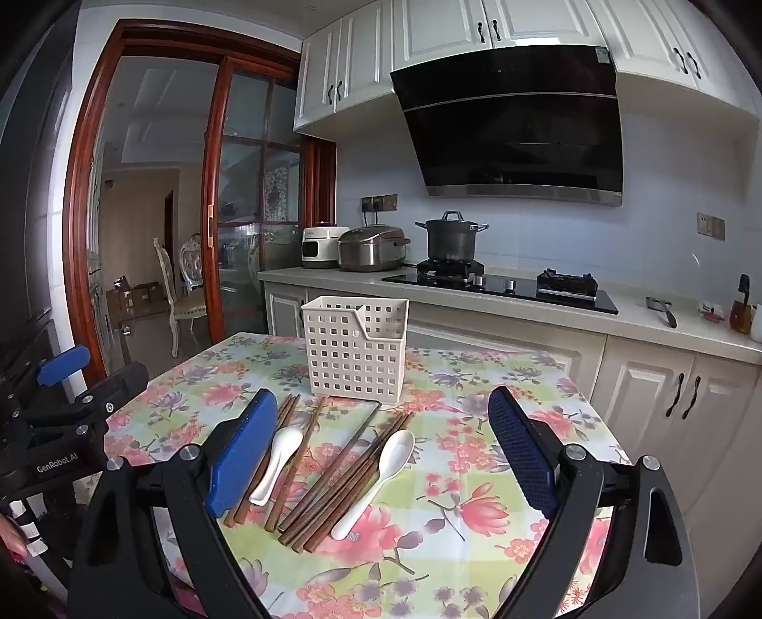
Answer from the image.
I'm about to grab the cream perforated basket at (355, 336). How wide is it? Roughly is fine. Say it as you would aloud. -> One hundred forty-five millimetres
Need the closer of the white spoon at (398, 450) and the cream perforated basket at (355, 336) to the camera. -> The white spoon
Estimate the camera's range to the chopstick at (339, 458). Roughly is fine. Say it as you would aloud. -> Three hundred nine millimetres
